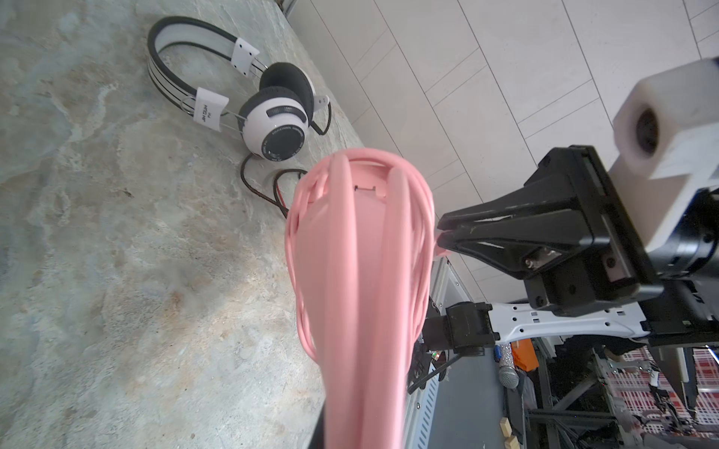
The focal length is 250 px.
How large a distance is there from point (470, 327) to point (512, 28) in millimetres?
550

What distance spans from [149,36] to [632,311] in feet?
2.387

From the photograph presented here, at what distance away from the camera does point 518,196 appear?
0.555ft

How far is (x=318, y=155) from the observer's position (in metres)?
0.511

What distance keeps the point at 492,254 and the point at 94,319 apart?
0.337 m

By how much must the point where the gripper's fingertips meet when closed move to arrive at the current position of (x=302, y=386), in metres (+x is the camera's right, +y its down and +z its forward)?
(-0.057, 0.130, 0.235)

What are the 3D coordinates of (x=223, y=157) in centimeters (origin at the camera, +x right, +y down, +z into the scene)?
(-17.7, -10.9, 35.9)

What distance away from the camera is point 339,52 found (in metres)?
0.650

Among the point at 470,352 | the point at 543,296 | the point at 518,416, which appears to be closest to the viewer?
the point at 543,296

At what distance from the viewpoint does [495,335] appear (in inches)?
16.66

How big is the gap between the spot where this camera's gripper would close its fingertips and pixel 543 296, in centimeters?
16.7

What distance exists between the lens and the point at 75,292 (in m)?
0.216

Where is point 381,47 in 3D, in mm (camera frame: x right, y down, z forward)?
(82, -433, 606)

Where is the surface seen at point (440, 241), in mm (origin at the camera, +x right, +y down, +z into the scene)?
(69, 2, 186)

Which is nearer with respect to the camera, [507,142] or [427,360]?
[427,360]

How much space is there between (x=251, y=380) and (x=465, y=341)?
1.150 ft

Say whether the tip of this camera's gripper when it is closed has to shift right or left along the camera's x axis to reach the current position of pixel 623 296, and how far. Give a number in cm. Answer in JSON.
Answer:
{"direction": "right", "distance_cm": 15.8}

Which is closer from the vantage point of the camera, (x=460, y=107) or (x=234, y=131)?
(x=234, y=131)

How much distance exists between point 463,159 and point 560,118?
0.651ft

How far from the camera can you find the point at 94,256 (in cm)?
23.2

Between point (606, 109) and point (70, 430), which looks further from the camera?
point (606, 109)

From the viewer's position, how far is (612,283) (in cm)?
14.8

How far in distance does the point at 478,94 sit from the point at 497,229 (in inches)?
21.30

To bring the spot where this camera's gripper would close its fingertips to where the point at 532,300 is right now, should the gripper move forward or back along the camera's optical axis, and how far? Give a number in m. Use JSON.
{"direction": "forward", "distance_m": 0.096}

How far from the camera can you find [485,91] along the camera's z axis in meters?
0.562

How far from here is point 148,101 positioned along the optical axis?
0.311m

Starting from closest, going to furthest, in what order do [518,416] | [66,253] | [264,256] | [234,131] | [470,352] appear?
[66,253]
[264,256]
[234,131]
[470,352]
[518,416]
